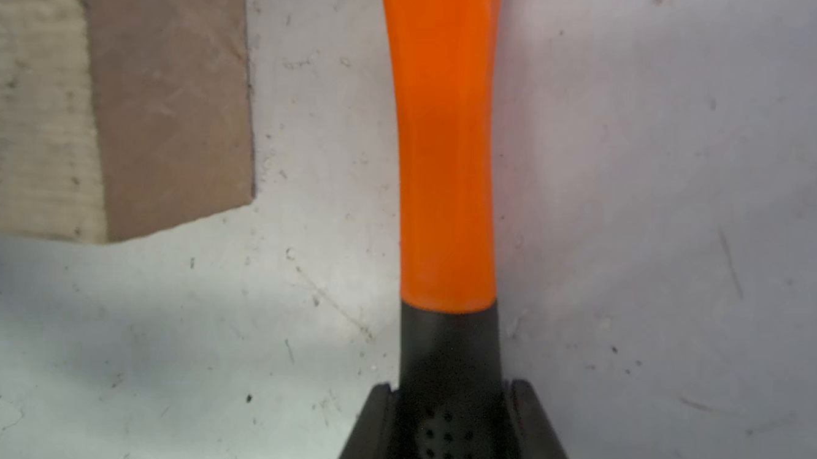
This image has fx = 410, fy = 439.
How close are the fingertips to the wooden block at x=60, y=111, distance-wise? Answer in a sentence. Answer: The wooden block at x=60, y=111 is located 0.098 meters from the end effector's fingertips.
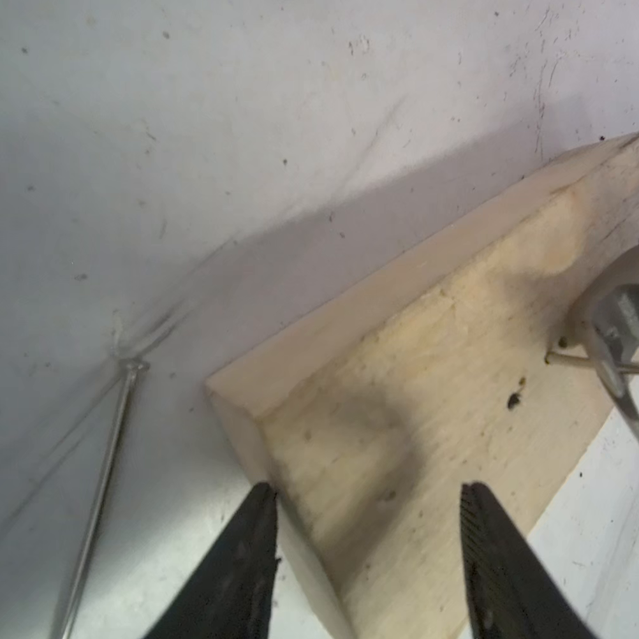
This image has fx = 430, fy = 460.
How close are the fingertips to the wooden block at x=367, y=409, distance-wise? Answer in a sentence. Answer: The wooden block at x=367, y=409 is located 0.020 meters from the end effector's fingertips.
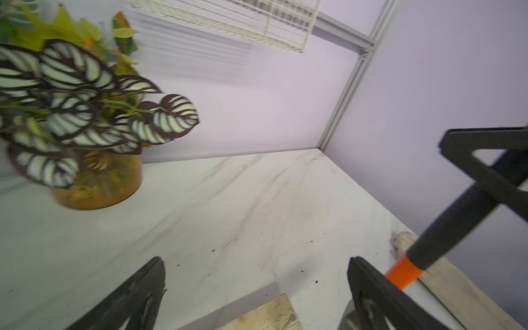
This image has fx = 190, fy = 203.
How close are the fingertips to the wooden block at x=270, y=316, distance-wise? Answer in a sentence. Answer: The wooden block at x=270, y=316 is located 0.215 meters from the end effector's fingertips.
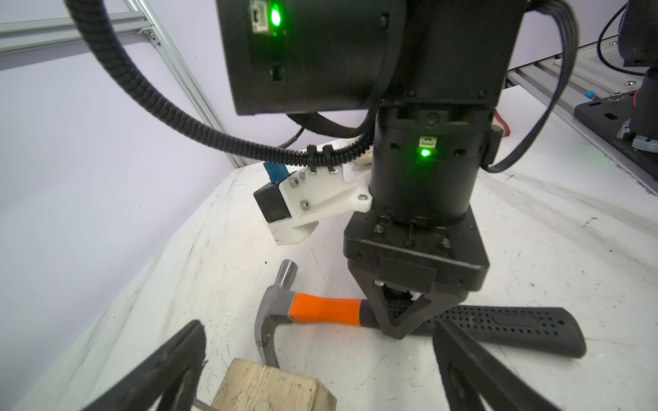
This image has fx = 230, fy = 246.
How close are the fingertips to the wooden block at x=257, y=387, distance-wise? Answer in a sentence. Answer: The wooden block at x=257, y=387 is located 0.112 meters from the end effector's fingertips.
